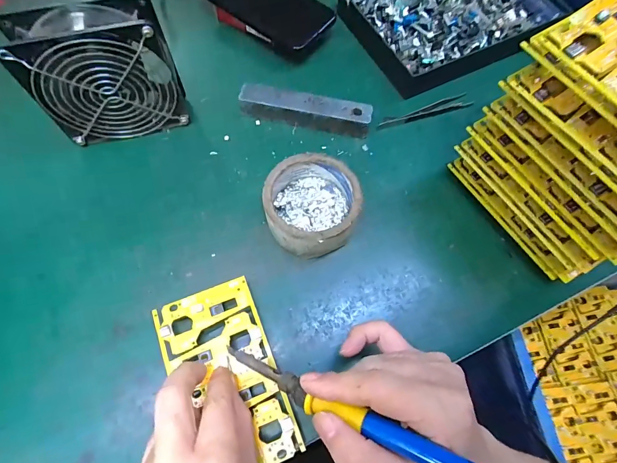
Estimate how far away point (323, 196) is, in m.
0.31
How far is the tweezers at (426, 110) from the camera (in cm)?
40.5
